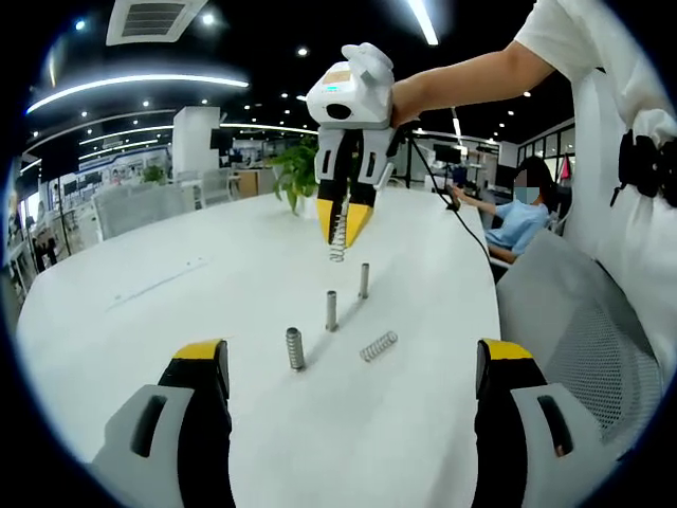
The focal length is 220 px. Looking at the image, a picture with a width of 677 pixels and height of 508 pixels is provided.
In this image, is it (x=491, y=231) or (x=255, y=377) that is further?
(x=491, y=231)

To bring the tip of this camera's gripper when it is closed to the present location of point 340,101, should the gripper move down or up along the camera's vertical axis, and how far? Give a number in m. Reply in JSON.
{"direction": "up", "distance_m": 0.181}

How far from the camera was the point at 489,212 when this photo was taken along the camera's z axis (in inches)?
48.21

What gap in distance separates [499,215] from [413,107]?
4.184ft

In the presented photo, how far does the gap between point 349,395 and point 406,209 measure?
968 mm

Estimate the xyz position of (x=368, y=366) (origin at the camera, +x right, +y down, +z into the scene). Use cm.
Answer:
(2.4, 13.7, 23.0)

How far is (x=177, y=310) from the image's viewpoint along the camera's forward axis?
0.275 metres

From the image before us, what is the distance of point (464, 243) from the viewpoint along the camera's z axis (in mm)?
629

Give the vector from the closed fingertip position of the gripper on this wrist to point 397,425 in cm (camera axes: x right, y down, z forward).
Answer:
(4.3, 10.9, 4.1)

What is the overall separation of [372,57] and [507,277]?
44.8 centimetres

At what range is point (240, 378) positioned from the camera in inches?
7.66

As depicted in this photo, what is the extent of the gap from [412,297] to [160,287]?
1.580 ft

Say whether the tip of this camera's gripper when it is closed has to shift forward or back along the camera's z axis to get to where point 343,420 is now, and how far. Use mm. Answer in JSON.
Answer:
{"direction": "forward", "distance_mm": 48}

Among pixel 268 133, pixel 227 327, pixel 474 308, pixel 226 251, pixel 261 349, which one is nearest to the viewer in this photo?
pixel 261 349

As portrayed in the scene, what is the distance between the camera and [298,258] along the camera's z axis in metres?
0.485

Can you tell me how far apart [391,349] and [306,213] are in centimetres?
61.2

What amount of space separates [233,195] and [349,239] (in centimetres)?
345.6

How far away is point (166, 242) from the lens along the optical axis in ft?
1.729

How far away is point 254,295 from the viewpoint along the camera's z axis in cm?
34.3

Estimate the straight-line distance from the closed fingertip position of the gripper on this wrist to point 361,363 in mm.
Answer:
142

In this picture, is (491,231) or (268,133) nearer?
(491,231)

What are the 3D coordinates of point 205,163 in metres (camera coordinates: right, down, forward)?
(-3.496, -2.067, 4.446)

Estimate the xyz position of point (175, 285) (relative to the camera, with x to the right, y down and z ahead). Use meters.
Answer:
(-0.337, 0.074, 0.338)

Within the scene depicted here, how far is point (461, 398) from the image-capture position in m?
0.177

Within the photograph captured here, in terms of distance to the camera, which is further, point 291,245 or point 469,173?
point 469,173

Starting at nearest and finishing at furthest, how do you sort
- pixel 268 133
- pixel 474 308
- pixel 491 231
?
pixel 474 308
pixel 491 231
pixel 268 133

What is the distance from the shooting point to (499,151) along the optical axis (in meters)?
4.749
